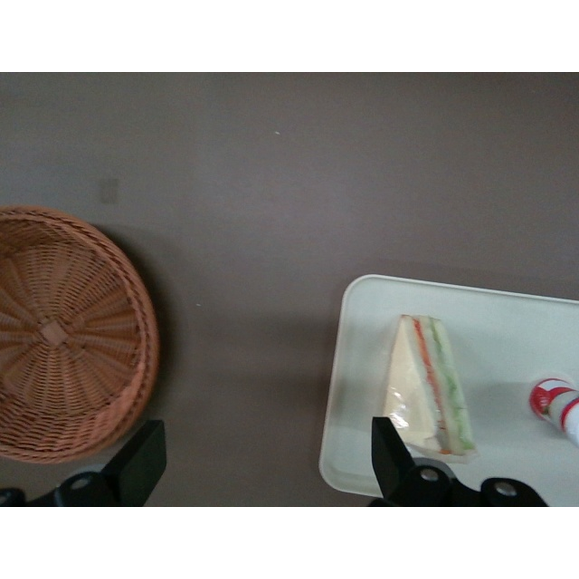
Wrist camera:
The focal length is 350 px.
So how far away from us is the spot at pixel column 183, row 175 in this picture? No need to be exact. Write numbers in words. Four hundred fifteen millimetres.
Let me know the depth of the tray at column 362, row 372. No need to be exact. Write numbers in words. Four hundred seventeen millimetres.
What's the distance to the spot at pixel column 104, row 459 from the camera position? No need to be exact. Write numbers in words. Four hundred fifty-five millimetres.
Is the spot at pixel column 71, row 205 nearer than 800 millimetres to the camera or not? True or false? True.
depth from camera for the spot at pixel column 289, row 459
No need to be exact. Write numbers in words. Four hundred thirty-seven millimetres.
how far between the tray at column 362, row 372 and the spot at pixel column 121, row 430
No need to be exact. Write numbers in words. Two hundred eighty-four millimetres.
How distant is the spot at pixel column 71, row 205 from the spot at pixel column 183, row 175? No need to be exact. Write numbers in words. One hundred forty-eight millimetres.
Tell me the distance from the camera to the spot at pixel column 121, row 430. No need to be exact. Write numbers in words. Three hundred ninety-four millimetres.
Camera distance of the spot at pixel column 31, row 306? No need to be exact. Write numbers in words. Four hundred thirty-two millimetres.
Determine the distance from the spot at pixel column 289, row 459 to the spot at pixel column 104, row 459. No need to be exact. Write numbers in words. Two hundred forty-three millimetres.
